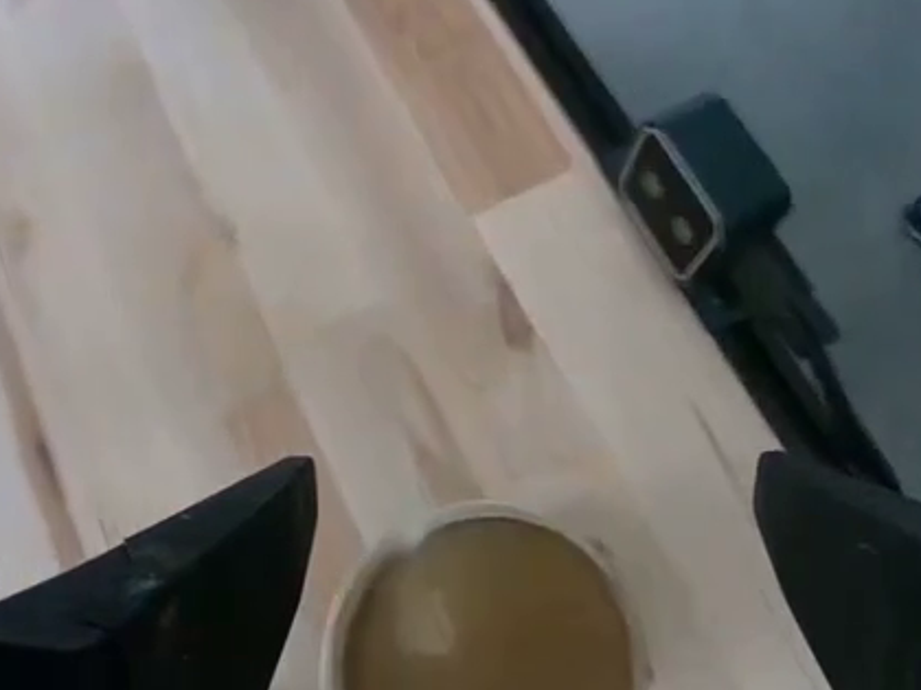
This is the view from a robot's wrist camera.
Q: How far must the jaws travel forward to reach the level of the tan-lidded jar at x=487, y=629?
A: 6 mm forward.
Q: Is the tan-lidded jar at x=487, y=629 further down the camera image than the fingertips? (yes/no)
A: Yes.
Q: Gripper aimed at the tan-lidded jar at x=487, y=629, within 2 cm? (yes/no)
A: no
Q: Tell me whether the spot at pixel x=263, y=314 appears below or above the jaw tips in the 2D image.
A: Above.
